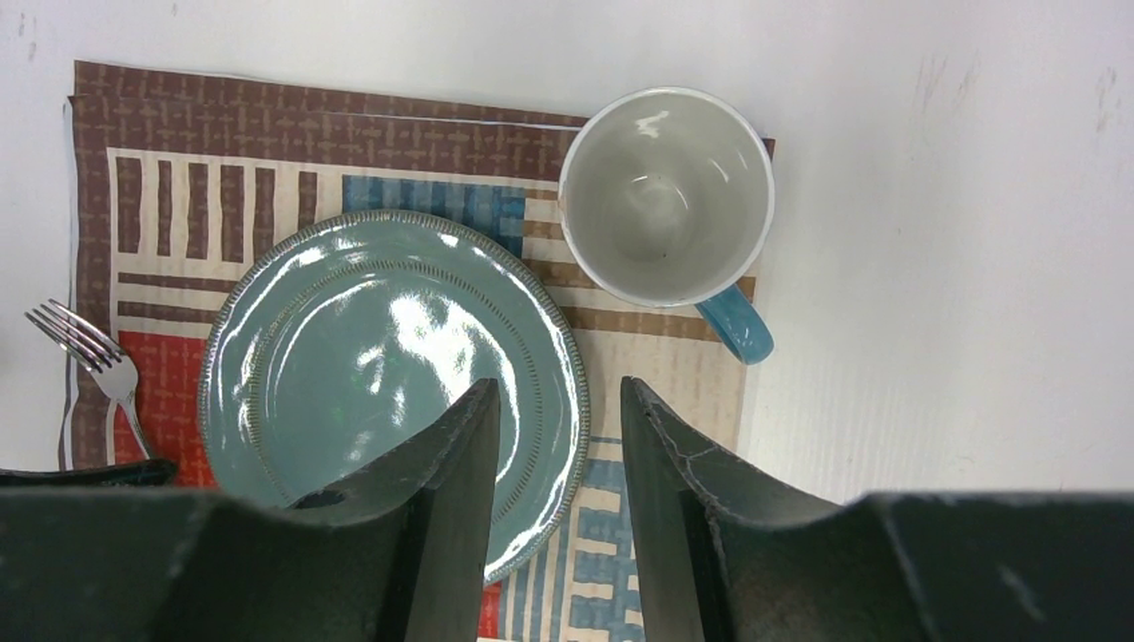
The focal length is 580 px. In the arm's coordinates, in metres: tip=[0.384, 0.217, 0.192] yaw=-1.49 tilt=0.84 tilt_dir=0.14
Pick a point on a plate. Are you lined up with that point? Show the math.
Plate: at (388, 308)
Spot straight below the gripper: (582, 338)
Offset right in the image ~ -0.108 m
Offset up in the image ~ 0.017 m
Image right, in the arm's axes = (cos(yaw), sin(yaw)) = (cos(-1.49), sin(-1.49)) = (0.081, -0.997)
Image up, in the arm's axes = (-sin(yaw), cos(yaw)) = (0.997, 0.081)
Move = offset right * image right + offset up * image up = -0.108 * (0.081, -0.997) + 0.017 * (0.997, 0.081) = (0.008, 0.109) m
New position = tip + move = (0.384, 0.217) + (0.008, 0.109) = (0.392, 0.326) m
Length of the move = sqrt(0.008**2 + 0.109**2) = 0.109 m
Lined up (within 0.02 m)? 0.109 >= 0.02, so no
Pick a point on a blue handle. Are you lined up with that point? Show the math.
Blue handle: at (726, 310)
Spot straight below the gripper: (582, 338)
Offset right in the image ~ 0.062 m
Offset up in the image ~ 0.017 m
Image right, in the arm's axes = (cos(yaw), sin(yaw)) = (cos(-1.49), sin(-1.49)) = (0.081, -0.997)
Image up, in the arm's axes = (-sin(yaw), cos(yaw)) = (0.997, 0.081)
Move = offset right * image right + offset up * image up = 0.062 * (0.081, -0.997) + 0.017 * (0.997, 0.081) = (0.022, -0.060) m
New position = tip + move = (0.384, 0.217) + (0.022, -0.060) = (0.406, 0.157) m
Length of the move = sqrt(0.022**2 + (-0.060)**2) = 0.064 m
Lined up (within 0.02 m)? 0.064 >= 0.02, so no
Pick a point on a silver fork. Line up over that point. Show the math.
Silver fork: at (96, 351)
Spot straight below the gripper: (582, 338)
Offset right in the image ~ -0.294 m
Offset up in the image ~ -0.009 m
Image right, in the arm's axes = (cos(yaw), sin(yaw)) = (cos(-1.49), sin(-1.49)) = (0.081, -0.997)
Image up, in the arm's axes = (-sin(yaw), cos(yaw)) = (0.997, 0.081)
Move = offset right * image right + offset up * image up = -0.294 * (0.081, -0.997) + (-0.009) * (0.997, 0.081) = (-0.033, 0.292) m
New position = tip + move = (0.384, 0.217) + (-0.033, 0.292) = (0.351, 0.509) m
Length of the move = sqrt((-0.033)**2 + 0.292**2) = 0.294 m
Lined up already (within 0.02 m)? 0.294 >= 0.02, so no
